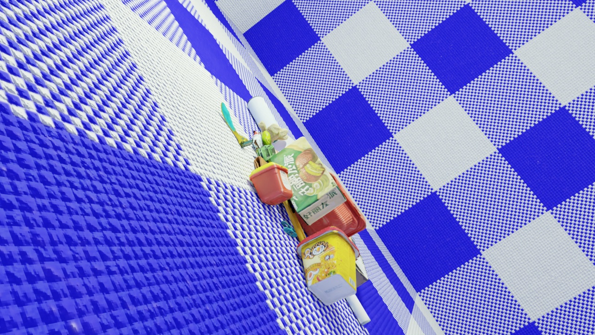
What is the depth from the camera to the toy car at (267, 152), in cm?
118.0
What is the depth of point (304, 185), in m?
1.046
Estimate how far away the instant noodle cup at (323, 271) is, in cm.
89.5
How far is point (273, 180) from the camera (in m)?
1.081
